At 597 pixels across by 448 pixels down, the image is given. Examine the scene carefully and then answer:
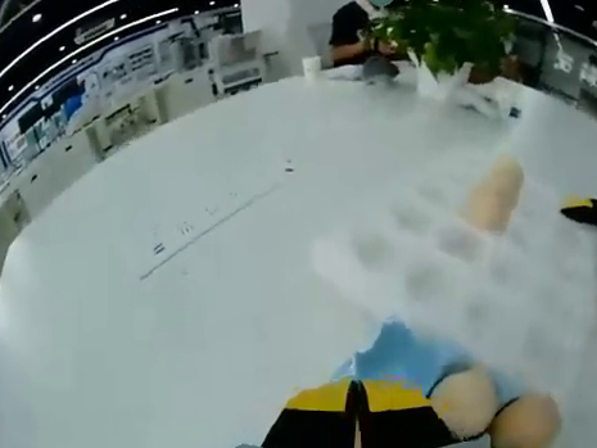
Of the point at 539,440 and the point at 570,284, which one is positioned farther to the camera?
the point at 570,284

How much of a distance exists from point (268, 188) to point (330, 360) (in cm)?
23.7

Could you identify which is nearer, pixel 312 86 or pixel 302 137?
pixel 302 137

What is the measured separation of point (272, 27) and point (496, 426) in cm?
349.6

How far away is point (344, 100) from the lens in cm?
63.6

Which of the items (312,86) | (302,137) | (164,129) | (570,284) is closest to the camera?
(570,284)

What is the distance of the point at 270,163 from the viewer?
40.9 centimetres

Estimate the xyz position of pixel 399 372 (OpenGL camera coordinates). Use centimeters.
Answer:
(6.0, -9.1, -14.1)

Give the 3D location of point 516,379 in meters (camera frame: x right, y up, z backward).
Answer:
(0.130, -0.094, -0.106)

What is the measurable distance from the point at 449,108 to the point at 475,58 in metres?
0.155

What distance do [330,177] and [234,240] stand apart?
14.9 cm

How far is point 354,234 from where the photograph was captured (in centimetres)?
22.4

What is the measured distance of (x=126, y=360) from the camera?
0.193 meters

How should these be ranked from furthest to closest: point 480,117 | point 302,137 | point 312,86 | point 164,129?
point 312,86, point 164,129, point 480,117, point 302,137

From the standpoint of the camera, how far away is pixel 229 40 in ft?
7.309

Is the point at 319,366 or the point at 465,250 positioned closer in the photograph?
the point at 319,366

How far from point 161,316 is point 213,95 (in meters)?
2.543

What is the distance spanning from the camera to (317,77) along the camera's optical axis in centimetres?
87.6

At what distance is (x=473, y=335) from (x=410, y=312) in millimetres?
46

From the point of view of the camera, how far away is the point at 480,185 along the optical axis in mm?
254

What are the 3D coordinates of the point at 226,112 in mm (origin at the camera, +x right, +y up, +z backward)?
(-209, 309, -700)

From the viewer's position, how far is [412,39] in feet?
1.693

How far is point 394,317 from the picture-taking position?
16.0 centimetres
